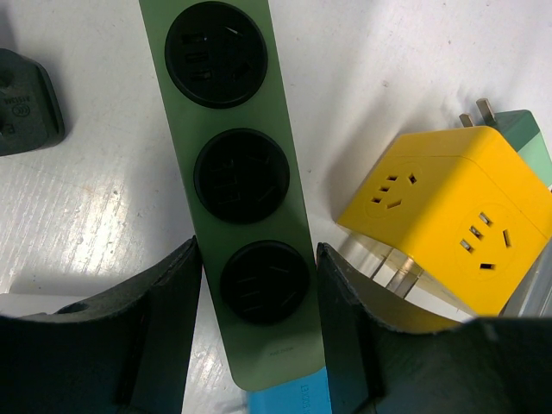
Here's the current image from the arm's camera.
the depth at the green power strip located at (239, 178)? Write numbers in words.
thirteen centimetres
Check: the point at (372, 193) nearer than 36 centimetres to camera?
yes
How far is the point at (235, 15) to the green power strip located at (239, 178)? Write numbers in words.
six centimetres
Report the depth difference of the point at (319, 28) with respect to the point at (235, 15). Write numbers in words.
four centimetres
Quick one: depth of the point at (470, 53)? Write numbers in words.
eighteen centimetres
the depth at the point at (153, 52)? Write numbers in words.
twelve centimetres
